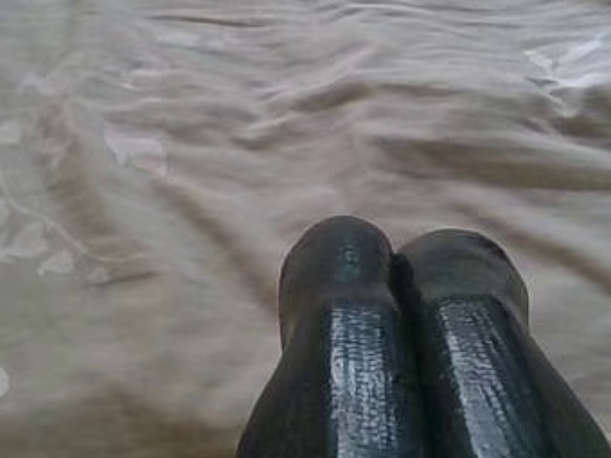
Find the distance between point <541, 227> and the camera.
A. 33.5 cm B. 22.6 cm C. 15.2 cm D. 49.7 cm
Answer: A. 33.5 cm
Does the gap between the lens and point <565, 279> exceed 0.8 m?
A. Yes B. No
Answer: B. No
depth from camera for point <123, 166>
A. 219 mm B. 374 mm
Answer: B. 374 mm
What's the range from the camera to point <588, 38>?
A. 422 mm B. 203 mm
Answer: A. 422 mm
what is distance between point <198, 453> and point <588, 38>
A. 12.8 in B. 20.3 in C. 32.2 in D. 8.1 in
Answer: A. 12.8 in
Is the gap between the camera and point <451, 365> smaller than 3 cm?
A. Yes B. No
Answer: B. No
